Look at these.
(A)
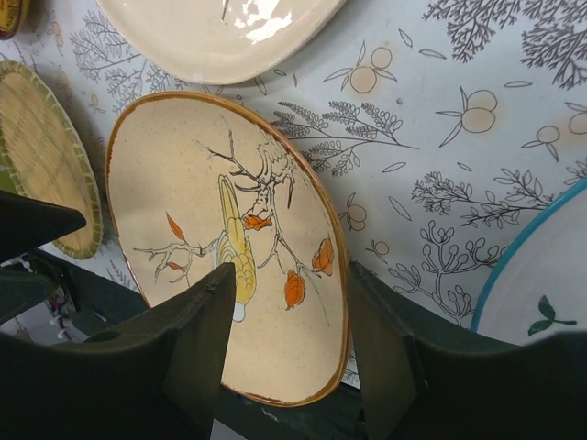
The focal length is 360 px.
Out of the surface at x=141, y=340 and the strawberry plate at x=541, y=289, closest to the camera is the surface at x=141, y=340.
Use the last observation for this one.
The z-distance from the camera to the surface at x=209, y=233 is 22.8 cm.
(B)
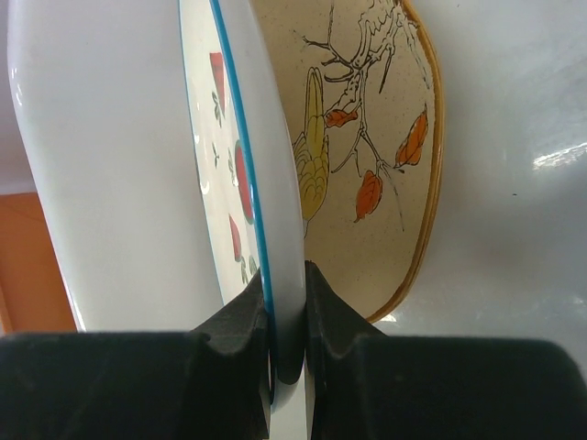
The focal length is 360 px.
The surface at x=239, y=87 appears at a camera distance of 8.7 cm.
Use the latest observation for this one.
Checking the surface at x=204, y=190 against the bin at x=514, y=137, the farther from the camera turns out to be the surface at x=204, y=190.
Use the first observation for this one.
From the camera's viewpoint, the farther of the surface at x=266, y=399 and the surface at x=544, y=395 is the surface at x=266, y=399.
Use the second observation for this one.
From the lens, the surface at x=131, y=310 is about 24.6 cm away.
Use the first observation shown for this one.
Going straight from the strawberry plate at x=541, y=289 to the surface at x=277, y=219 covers 11.9 cm.
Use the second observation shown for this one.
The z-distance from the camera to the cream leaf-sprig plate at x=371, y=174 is 14.5 cm.
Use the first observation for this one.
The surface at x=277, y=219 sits 19.0 cm from the camera.
